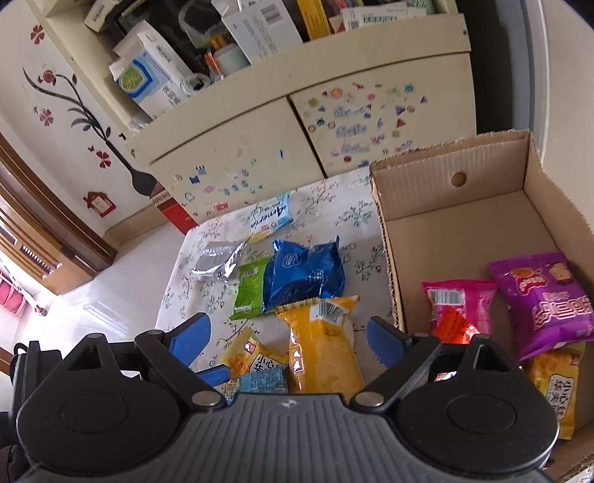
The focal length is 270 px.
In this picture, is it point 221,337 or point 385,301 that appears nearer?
point 385,301

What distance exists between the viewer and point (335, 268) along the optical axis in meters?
0.279

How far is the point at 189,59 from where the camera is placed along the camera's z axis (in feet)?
1.139

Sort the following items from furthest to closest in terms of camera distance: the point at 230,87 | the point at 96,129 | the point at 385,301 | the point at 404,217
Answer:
1. the point at 96,129
2. the point at 230,87
3. the point at 404,217
4. the point at 385,301

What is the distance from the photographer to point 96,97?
1.028ft

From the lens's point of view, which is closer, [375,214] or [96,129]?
[375,214]

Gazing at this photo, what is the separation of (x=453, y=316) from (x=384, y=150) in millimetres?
298

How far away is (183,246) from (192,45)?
1.186 feet

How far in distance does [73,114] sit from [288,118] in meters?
1.001

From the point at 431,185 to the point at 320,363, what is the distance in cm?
20.5

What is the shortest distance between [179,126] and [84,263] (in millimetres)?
1345

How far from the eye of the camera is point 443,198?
0.864 feet

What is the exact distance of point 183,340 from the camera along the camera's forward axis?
105 millimetres

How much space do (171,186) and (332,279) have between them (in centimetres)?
34.3

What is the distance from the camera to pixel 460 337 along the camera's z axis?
147 millimetres

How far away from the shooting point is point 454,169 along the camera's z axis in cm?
23.7

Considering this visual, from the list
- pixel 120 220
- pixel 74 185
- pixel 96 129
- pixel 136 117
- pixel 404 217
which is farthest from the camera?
pixel 120 220

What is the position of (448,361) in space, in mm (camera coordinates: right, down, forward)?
(54, 36, 76)

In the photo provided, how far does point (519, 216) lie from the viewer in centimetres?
22.3

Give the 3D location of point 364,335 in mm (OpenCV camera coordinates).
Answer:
(71, 77, 246)

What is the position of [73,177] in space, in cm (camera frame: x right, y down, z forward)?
(-101.5, -36.2, 97.5)

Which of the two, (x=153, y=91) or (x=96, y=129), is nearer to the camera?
(x=153, y=91)

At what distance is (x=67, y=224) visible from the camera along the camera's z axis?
1.048 m
